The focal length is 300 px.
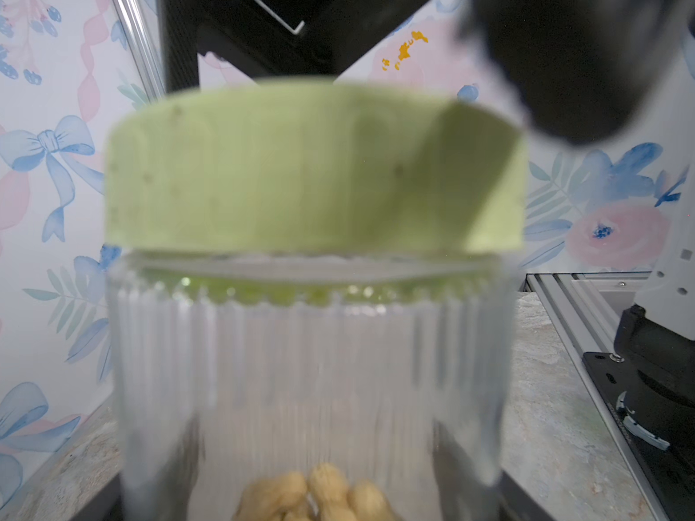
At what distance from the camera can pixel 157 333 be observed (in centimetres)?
6.2

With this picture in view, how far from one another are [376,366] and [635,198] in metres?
0.680

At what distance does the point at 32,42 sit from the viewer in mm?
404

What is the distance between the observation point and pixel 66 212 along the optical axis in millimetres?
442

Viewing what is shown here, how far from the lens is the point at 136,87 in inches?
22.46

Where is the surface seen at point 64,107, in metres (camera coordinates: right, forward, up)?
(-0.469, 0.443, 0.238)

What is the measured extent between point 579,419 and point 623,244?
1.166 ft

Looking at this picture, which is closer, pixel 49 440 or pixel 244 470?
pixel 244 470

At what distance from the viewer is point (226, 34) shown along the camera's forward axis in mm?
92

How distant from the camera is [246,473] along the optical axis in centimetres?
6.0

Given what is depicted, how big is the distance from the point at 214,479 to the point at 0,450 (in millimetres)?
577

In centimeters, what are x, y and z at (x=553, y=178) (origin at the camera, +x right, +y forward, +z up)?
(34.7, 56.2, 13.1)

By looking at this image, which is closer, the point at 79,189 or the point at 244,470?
the point at 244,470

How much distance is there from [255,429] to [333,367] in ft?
0.070

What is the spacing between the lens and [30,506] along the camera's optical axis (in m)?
0.330

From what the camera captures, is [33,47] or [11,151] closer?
[11,151]

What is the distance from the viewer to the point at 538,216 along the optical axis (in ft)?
1.947

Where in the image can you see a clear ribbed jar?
[307, 363]
